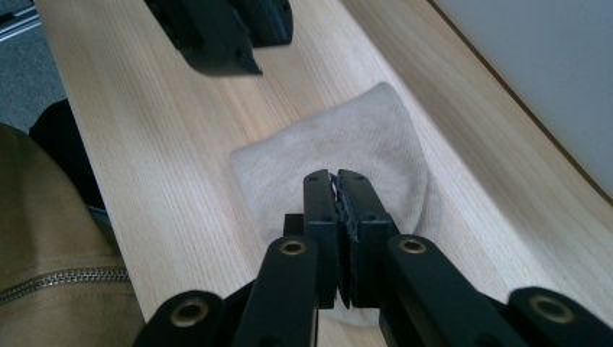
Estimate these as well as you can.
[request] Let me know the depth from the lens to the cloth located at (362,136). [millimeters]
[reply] About 168 millimeters.
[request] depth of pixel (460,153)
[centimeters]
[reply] About 16.2 centimeters.
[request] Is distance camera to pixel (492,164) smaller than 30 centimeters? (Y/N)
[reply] Y.
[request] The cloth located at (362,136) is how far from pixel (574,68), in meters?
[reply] About 0.093 meters.
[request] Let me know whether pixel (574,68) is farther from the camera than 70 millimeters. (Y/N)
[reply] Y.
